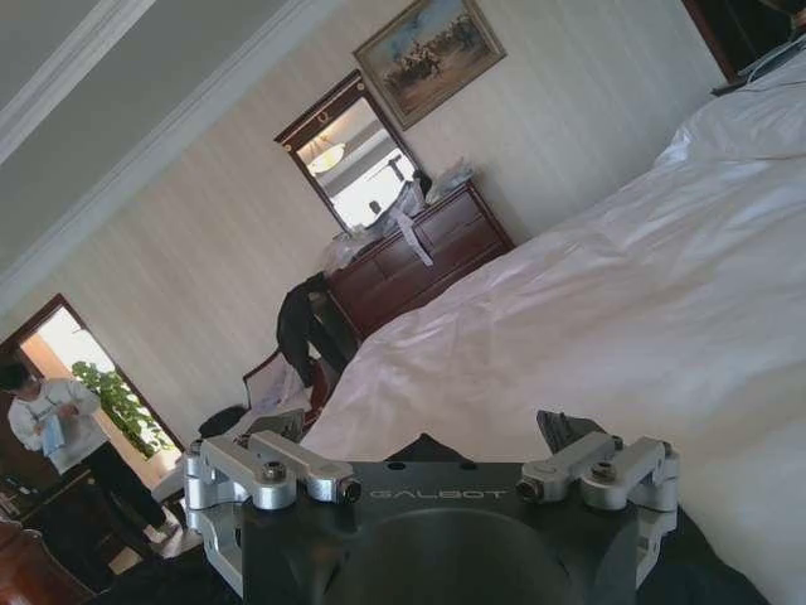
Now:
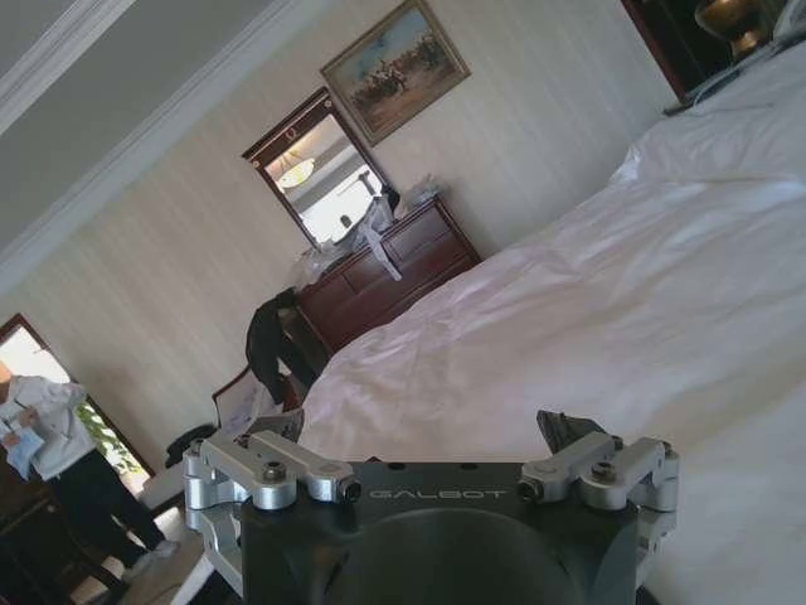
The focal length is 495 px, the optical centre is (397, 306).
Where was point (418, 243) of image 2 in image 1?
[450, 229]
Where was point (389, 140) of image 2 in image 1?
[422, 124]
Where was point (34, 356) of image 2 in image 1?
[74, 335]
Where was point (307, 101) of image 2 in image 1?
[340, 84]
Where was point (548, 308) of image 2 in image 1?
[596, 290]
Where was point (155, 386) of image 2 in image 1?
[188, 366]
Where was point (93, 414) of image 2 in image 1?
[129, 392]
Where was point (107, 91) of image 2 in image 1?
[144, 75]
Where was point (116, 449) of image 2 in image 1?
[150, 427]
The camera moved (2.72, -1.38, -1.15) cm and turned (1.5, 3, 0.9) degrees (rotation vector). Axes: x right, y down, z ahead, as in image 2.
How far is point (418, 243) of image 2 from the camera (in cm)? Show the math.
In image 1: (450, 229)
Lens distortion: small
Without the rotation = (450, 229) rotated by (-1.5, -3, -0.9) degrees = (423, 242)
Parallax in x = 423 - 418 = 5 px, too small to triangulate
Estimated depth: about 306.0 cm
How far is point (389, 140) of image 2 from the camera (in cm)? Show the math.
In image 1: (422, 124)
Lens distortion: small
Without the rotation = (422, 124) rotated by (-1.5, -3, -0.9) degrees = (393, 139)
Parallax in x = 393 - 389 = 4 px, too small to triangulate
Estimated depth: about 341.1 cm
